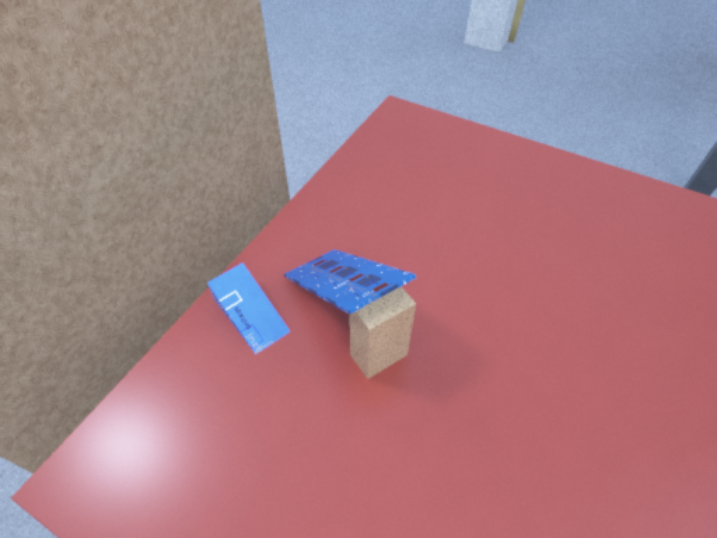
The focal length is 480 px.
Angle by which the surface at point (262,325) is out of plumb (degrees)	69
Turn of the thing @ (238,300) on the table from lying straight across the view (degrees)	51
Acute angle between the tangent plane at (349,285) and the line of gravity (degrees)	53
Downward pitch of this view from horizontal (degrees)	52
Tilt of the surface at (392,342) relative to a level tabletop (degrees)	90
